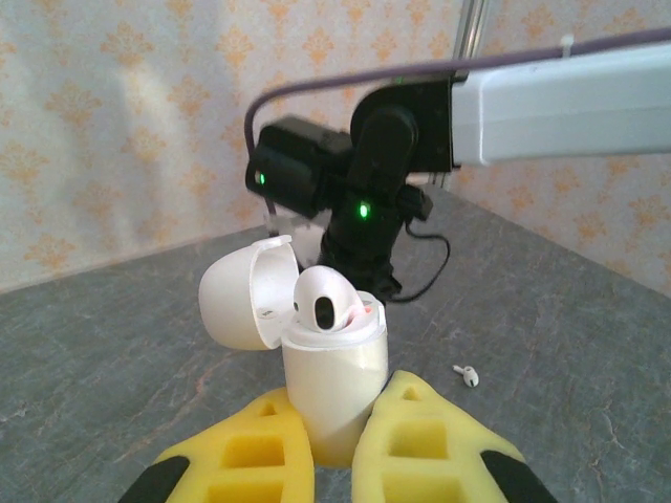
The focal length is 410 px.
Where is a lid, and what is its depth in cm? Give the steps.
Position in the image: (245, 292)
Endpoints: (249, 246), (249, 349)
Size in the image = 349 - 246 = 103 px
Real size ≈ 2.0 cm
Depth = focal length * real size / size in the image = 410 * 2.0 / 103 = 8.0 cm
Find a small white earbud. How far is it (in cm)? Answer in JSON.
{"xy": [472, 379], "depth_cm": 44.8}
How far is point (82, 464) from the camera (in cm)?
35.1
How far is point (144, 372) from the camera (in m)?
0.44
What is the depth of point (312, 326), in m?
0.08
